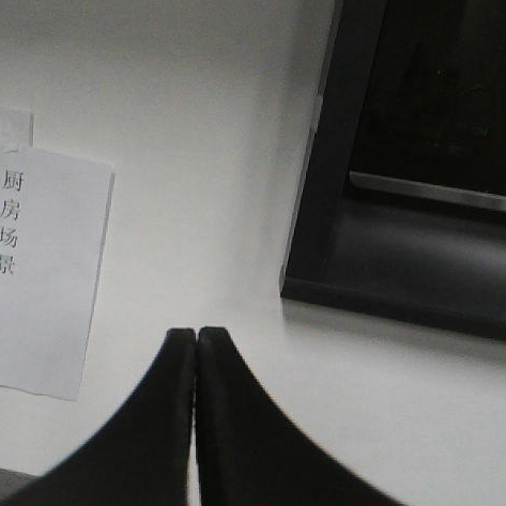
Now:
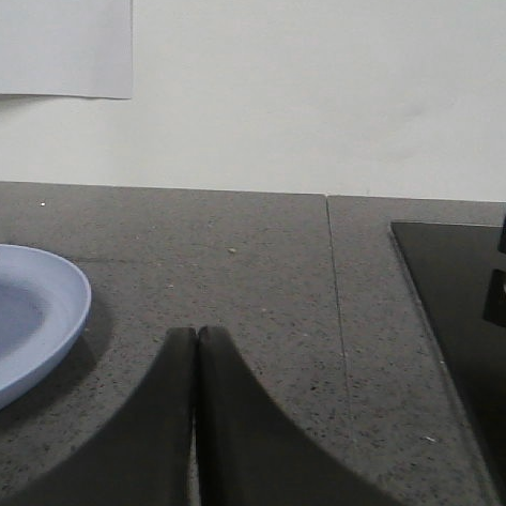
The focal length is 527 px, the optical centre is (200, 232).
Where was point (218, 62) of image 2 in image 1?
hidden
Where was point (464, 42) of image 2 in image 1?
[394, 410]
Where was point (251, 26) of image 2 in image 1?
hidden
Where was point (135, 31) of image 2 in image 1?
[89, 344]
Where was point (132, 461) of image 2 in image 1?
on the gripper
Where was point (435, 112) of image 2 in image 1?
[365, 464]
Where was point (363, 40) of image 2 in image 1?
[303, 391]
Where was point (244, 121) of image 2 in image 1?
hidden
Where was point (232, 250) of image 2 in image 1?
out of view
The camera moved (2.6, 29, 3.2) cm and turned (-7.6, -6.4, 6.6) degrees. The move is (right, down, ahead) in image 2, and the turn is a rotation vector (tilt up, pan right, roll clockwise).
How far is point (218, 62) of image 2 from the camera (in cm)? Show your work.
Match in image 1: hidden, so can't triangulate
Depth ≈ 60.7 cm
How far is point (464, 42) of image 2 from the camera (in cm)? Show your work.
Match in image 1: (394, 410)
Lens distortion: small
With the camera's turn undone = (394, 410) rotated by (7.6, 6.4, -6.6) degrees = (472, 315)
Disparity in y = 315 - 42 = 273 px
Pixels from centre = 315 - 232 = 83 px
Depth = (focal length × move down - pixels from centre × move ahead) / disparity = (527 × 29 - 83 × 3.2) / 273 = (15283 - 265.6) / 273 = 15017.4 / 273 = 55.0 cm
